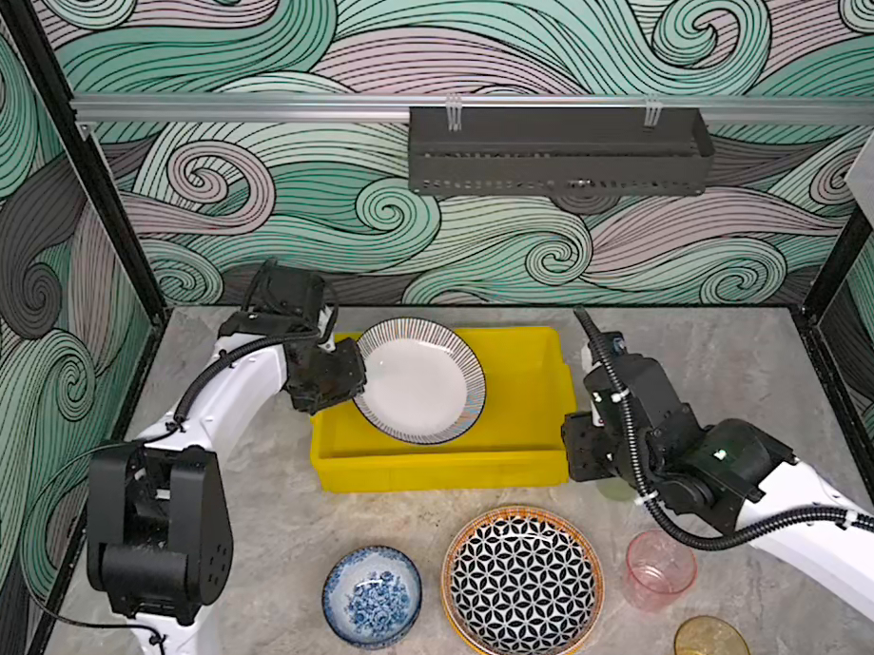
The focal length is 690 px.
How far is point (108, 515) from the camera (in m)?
0.52
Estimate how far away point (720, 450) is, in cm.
53.9
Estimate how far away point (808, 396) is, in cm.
111.8
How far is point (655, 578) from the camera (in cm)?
91.4
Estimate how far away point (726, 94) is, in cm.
97.2
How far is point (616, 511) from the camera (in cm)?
98.0
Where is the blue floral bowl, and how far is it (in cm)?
(373, 596), 85.5 cm
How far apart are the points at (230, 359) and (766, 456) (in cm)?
46.5
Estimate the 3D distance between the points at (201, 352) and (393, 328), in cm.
38.7
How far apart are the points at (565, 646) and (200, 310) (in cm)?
84.5
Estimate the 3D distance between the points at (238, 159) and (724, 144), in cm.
73.5
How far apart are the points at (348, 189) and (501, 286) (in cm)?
32.1
